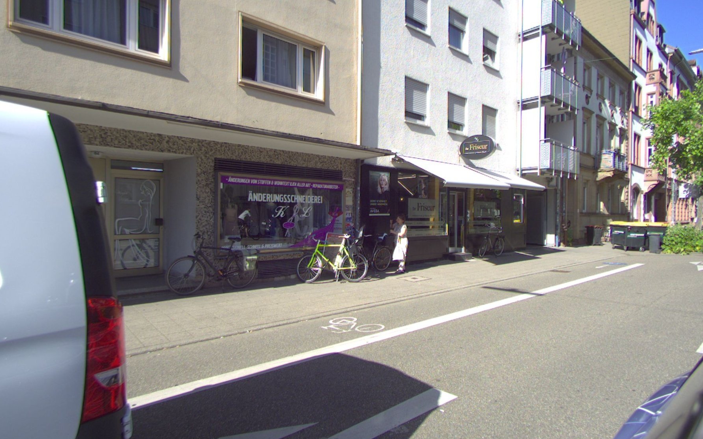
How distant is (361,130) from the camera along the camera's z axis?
1051 centimetres

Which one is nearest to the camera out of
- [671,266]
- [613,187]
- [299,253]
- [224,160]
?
[224,160]

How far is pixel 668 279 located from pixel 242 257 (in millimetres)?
10239

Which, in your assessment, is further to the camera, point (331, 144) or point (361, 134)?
point (361, 134)

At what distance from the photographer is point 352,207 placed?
409 inches

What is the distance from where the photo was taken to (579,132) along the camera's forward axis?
69.9 feet

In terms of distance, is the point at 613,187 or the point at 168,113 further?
the point at 613,187

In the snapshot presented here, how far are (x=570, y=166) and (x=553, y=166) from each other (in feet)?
5.36

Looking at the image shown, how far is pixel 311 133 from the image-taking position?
9.45 m

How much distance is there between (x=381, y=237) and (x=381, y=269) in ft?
2.61

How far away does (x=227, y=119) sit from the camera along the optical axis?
797 centimetres

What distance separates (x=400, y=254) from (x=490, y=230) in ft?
17.8

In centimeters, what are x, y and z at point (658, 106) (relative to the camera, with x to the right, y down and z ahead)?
(1598, -566, 2106)

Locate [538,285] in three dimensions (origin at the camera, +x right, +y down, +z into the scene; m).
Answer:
(4.26, 1.46, 9.20)

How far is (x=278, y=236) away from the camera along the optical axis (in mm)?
9878

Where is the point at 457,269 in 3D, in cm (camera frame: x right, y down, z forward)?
(300, 136, 1131)

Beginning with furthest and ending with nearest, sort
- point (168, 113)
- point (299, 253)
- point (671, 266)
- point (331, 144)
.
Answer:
point (671, 266) > point (299, 253) > point (331, 144) > point (168, 113)

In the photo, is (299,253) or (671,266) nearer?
(299,253)

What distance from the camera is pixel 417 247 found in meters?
12.2

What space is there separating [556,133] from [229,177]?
16.4m

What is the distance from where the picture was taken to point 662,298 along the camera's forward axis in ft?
25.0

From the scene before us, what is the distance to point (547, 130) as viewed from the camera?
61.2 feet

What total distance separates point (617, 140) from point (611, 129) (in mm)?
1593
